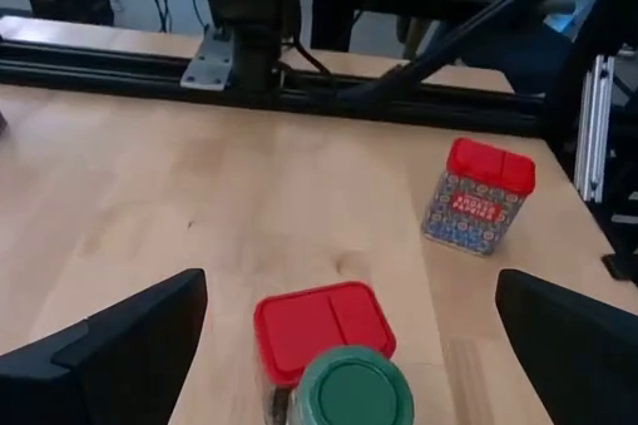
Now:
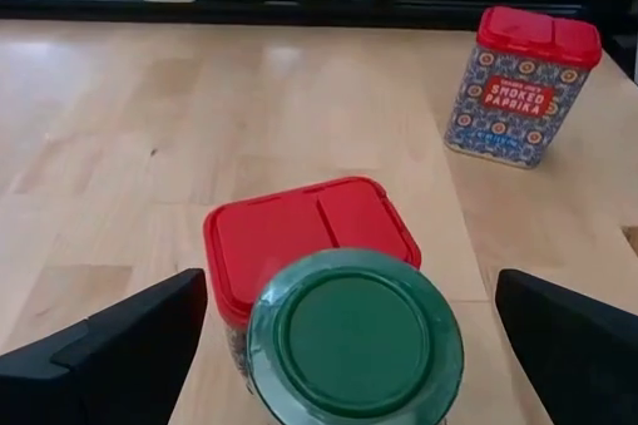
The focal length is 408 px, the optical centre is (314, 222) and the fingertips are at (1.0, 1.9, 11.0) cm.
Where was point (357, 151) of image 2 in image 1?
[353, 233]
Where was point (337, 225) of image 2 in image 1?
[343, 318]
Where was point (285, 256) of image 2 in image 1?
[310, 340]
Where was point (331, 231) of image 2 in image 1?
[339, 323]
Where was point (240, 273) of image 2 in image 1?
[281, 352]
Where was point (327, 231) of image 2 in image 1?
[336, 322]
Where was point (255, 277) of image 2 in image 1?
[291, 355]
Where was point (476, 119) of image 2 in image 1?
[446, 218]
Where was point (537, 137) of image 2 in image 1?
[490, 235]
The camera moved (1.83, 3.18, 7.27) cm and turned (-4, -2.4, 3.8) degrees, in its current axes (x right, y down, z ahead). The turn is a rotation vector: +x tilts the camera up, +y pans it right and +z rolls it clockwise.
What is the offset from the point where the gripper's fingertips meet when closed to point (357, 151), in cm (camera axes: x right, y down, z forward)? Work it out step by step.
In image 1: (353, 233)
Lens distortion: small
Without the rotation = (353, 233) rotated by (4, 2.4, -3.8) degrees = (370, 201)
Parallax in y = 201 − 151 = 50 px
Pixels from centre = 201 − 222 = -21 px
Depth = (focal length × move down − pixels from centre × move ahead) ÷ parallax = (408 × 3.18 − (-21) × 7.27) ÷ 50 = (1297.44 − (-152.67)) ÷ 50 = 1450.11 ÷ 50 = 29.0 cm
Right of the camera = (x − centre x) × depth ÷ focal length = (357 − 314) × 29.0 ÷ 408 = 3.1 cm
Down from the camera = (y − centre y) × depth ÷ focal length = (151 − 222) × 29.0 ÷ 408 = -5.0 cm
Offset = (right, down, depth) − fingertips = (3.1, -5.0, 29.0) − (1.0, 1.9, 11.0) = (2.1, -6.9, 18.0) cm
Between the fingers? no
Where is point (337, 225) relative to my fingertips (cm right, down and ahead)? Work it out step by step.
In image 1: (343, 318)
Lens distortion: small
Without the rotation = (343, 318) rotated by (4, 2.4, -3.8) degrees = (365, 286)
Parallax in y = 286 − 225 = 61 px
Pixels from centre = 286 − 222 = 64 px
Depth = (focal length × move down − pixels from centre × move ahead) ÷ parallax = (408 × 3.18 − 64 × 7.27) ÷ 61 = (1297.44 − 465.28) ÷ 61 = 832.16 ÷ 61 = 13.6 cm
Right of the camera = (x − centre x) × depth ÷ focal length = (337 − 314) × 13.6 ÷ 408 = 0.8 cm
Down from the camera = (y − centre y) × depth ÷ focal length = (225 − 222) × 13.6 ÷ 408 = 0.1 cm
Offset = (right, down, depth) − fingertips = (0.8, 0.1, 13.6) − (1.0, 1.9, 11.0) = (-0.2, -1.8, 2.6) cm
Between the fingers? no
